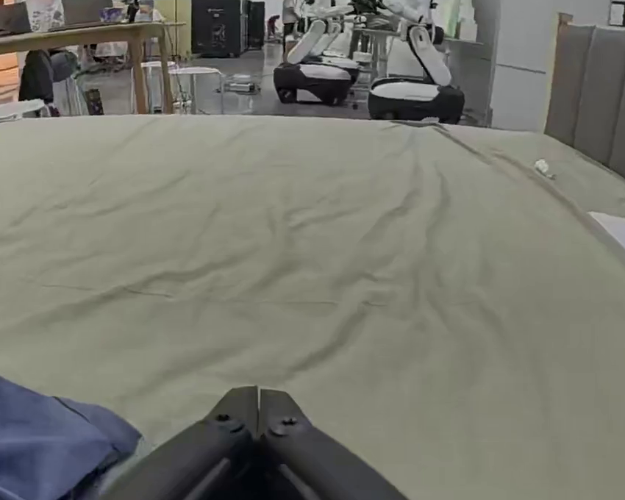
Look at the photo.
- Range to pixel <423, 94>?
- 109.9in or so.
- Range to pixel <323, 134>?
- 37.4in or so.
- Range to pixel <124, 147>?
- 31.0in or so.
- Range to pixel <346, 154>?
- 31.9in or so.
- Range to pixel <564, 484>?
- 9.1in or so.
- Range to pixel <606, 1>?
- 93.2in or so.
